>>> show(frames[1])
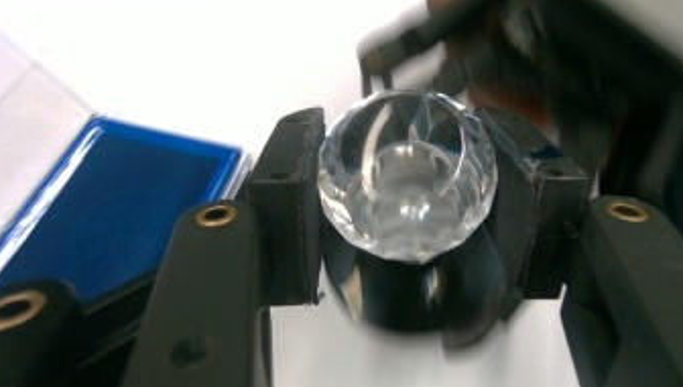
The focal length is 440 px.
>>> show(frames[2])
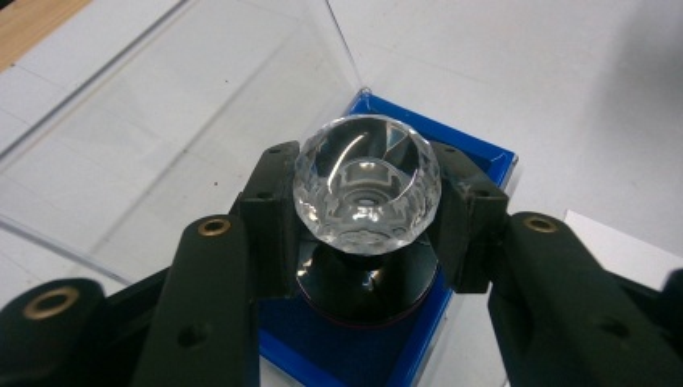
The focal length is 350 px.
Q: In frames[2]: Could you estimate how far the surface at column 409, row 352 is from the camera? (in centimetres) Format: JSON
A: {"result_cm": 13.0}
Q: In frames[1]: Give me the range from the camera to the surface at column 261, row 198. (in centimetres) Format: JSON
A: {"result_cm": 8.1}
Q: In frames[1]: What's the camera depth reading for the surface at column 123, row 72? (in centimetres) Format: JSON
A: {"result_cm": 28.0}
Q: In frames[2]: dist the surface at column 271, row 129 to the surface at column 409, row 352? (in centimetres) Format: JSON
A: {"result_cm": 13.5}
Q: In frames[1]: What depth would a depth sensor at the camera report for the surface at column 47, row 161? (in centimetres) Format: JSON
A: {"result_cm": 24.8}
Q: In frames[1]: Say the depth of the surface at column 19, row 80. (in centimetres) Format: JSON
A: {"result_cm": 27.9}
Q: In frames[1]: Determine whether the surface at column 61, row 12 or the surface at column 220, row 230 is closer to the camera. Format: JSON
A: {"result": "surface at column 220, row 230"}
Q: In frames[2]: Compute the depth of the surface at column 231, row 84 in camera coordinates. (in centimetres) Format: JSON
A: {"result_cm": 21.7}
